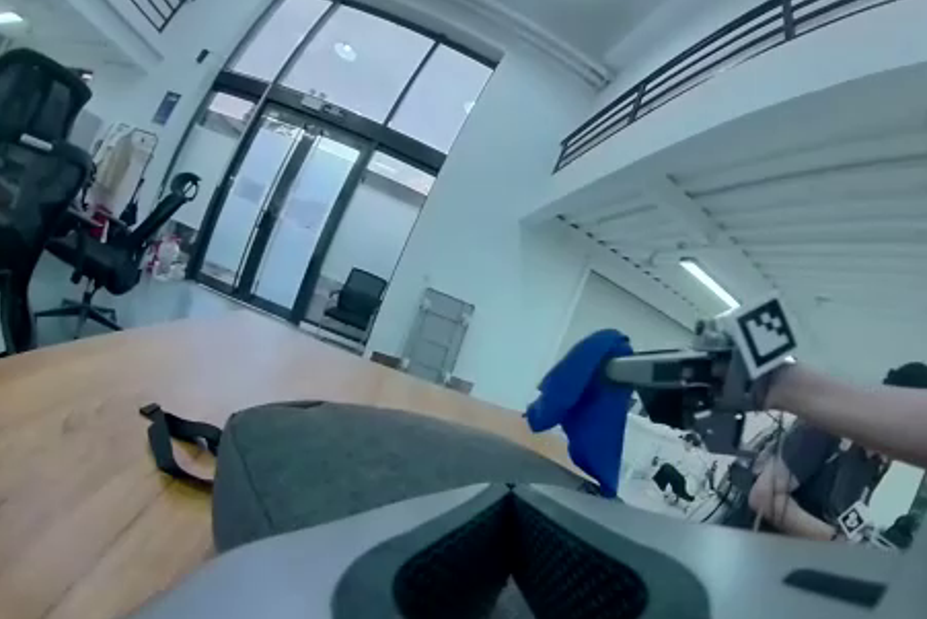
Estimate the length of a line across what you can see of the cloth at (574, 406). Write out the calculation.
Actual span ≈ 10.0 cm
Edge pixels: (535, 400), (626, 415)
Apparent span = √((626 - 535)² + (415 - 400)²) = 92 px
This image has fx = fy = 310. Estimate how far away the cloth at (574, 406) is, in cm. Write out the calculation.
Depth = focal length × actual span / apparent span = 310 × 10.0 / 92 = 33.7 cm
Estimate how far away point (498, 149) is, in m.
3.764
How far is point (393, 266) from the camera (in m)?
3.830
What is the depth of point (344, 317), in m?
3.327
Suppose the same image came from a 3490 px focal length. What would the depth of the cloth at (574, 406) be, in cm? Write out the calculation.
Depth = focal length × actual span / apparent span = 3490 × 10.0 / 92 = 379.3 cm
